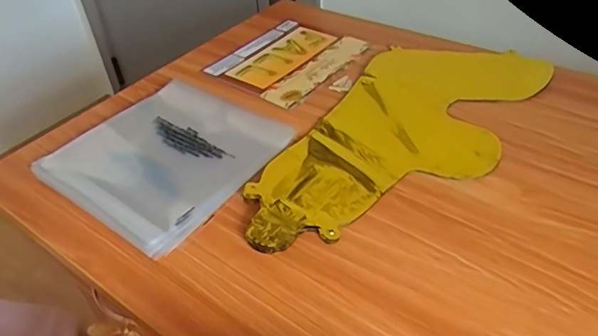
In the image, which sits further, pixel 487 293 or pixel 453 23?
pixel 453 23

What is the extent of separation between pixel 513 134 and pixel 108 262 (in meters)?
0.430

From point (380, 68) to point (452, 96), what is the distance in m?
0.109

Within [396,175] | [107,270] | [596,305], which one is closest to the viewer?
[596,305]

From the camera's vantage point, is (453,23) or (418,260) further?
(453,23)

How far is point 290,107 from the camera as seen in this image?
597mm

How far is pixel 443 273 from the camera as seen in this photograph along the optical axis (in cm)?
40.4

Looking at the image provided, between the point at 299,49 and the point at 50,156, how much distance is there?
0.357 meters

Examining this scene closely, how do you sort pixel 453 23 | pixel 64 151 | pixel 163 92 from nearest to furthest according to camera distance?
1. pixel 64 151
2. pixel 163 92
3. pixel 453 23

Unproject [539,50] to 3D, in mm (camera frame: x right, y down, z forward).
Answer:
(570, -278, 1163)

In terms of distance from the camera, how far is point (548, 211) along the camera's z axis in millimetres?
448

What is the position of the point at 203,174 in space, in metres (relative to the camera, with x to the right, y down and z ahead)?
(-0.100, 0.007, 0.512)

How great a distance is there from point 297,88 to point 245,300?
0.309 meters

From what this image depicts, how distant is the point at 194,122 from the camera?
0.576 metres

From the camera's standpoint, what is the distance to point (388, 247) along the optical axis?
1.404ft

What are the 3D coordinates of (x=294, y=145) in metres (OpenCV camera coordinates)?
(-0.005, -0.024, 0.531)

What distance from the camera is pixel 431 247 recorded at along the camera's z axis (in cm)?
42.5

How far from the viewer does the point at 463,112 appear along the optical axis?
561mm

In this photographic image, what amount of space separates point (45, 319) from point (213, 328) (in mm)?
928

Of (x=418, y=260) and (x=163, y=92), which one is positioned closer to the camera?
(x=418, y=260)

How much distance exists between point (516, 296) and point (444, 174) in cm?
14.4

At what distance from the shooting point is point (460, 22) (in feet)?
3.762

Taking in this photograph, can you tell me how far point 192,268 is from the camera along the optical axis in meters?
0.428
